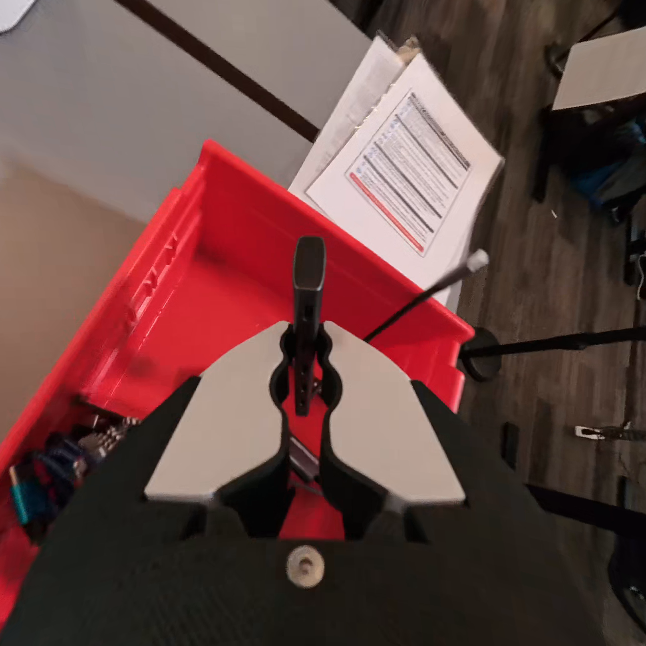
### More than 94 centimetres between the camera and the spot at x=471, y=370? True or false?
True

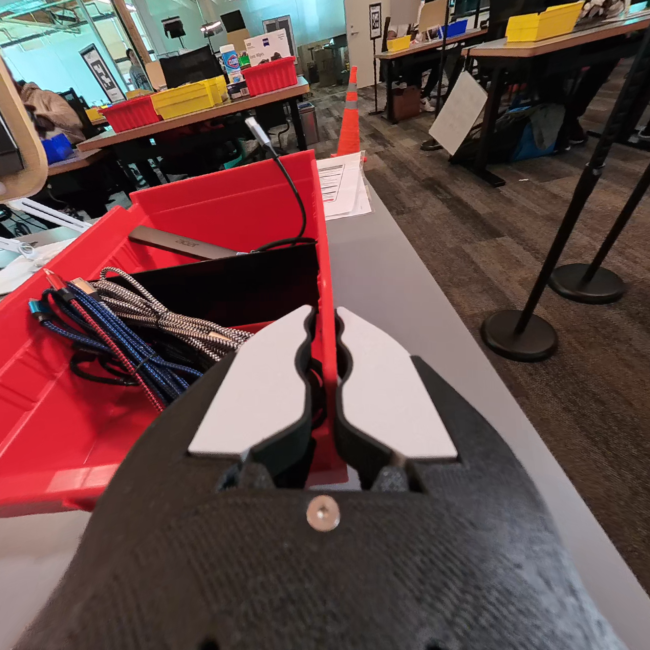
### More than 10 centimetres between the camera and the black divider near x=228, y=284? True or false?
True

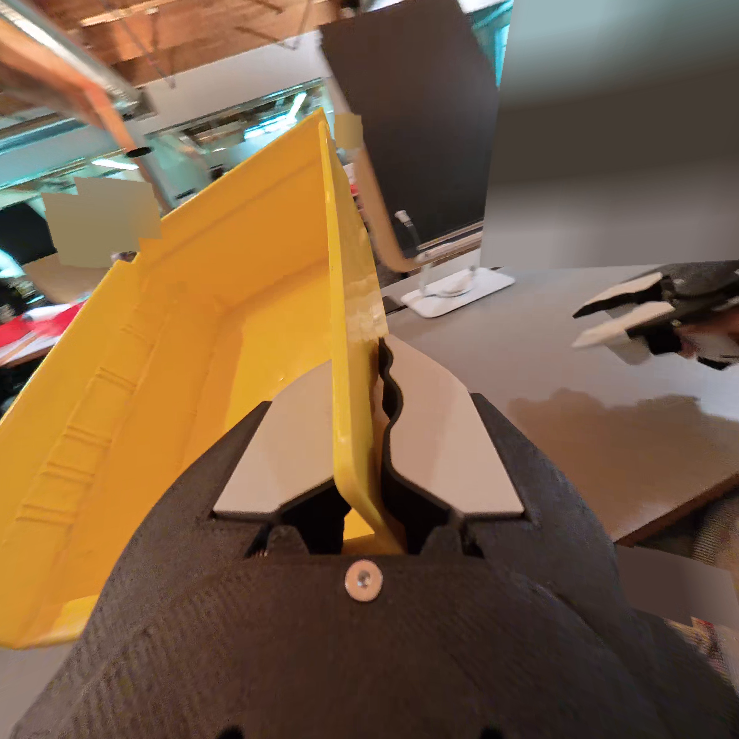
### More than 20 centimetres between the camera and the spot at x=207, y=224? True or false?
True

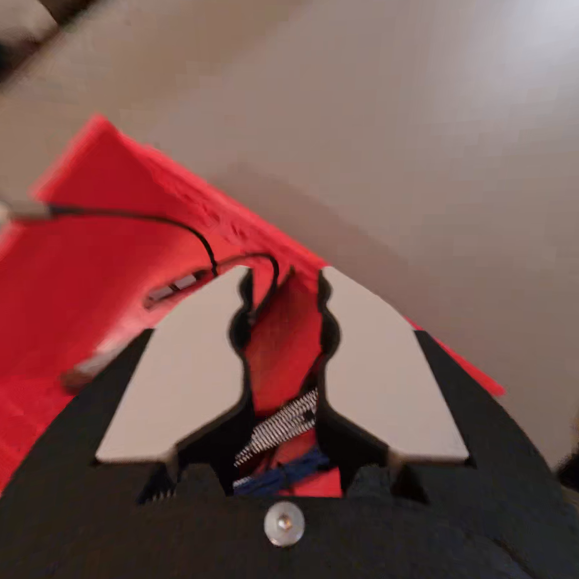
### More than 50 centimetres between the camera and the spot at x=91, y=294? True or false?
False

